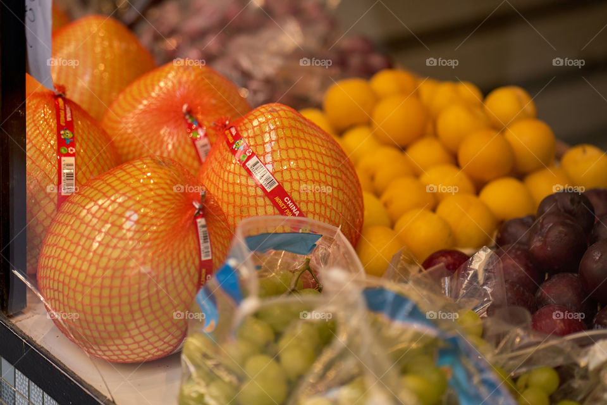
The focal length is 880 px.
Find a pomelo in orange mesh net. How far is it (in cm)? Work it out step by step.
Pixel: (128, 259)
Opposite edges: (90, 354), (170, 160)
Size in the image = √((170 − 90)² + (354 − 160)²) = 210 px
Actual size ≈ 15.5 cm
Depth = focal length × actual size / size in the image = 880 × 15.5 / 210 = 65.0 cm
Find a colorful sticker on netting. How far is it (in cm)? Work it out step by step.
Pixel: (65, 151)
Opposite edges: (60, 205), (61, 95)
Size in the image = √((61 − 60)² + (205 − 95)²) = 110 px
Actual size ≈ 9.2 cm
Depth = focal length × actual size / size in the image = 880 × 9.2 / 110 = 73.6 cm
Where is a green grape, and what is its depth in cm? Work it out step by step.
Pixel: (275, 317)
Opposite edges: (257, 311), (290, 323)
Size in the image = √((290 − 257)² + (323 − 311)²) = 35 px
Actual size ≈ 2.2 cm
Depth = focal length × actual size / size in the image = 880 × 2.2 / 35 = 55.3 cm
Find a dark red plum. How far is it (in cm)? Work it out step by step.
Pixel: (556, 243)
Opposite edges: (549, 211), (562, 271)
Size in the image = √((562 − 549)² + (271 − 211)²) = 61 px
Actual size ≈ 5.1 cm
Depth = focal length × actual size / size in the image = 880 × 5.1 / 61 = 73.6 cm
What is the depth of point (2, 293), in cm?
73.6
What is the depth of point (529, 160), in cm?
96.1
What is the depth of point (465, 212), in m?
0.867
